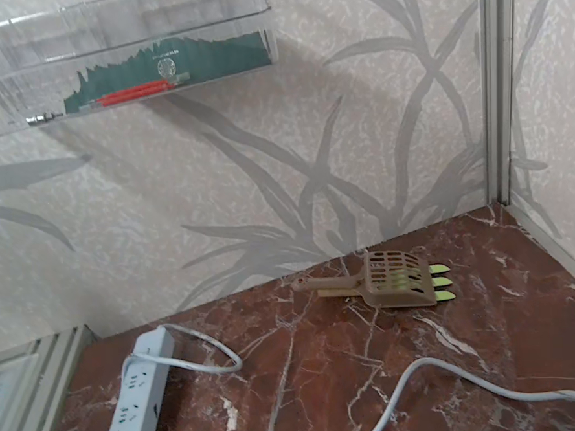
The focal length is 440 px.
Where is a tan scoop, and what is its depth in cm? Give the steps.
Location: (394, 283)
Endpoints: (296, 279), (432, 279)
Apparent size = 432 - 296 = 136 px
Real size ~ 19.0 cm
Depth = focal length * real size / apparent size = 440 * 19.0 / 136 = 61.5 cm
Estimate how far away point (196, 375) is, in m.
0.587
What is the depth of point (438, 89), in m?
0.657
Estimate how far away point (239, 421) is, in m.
0.520
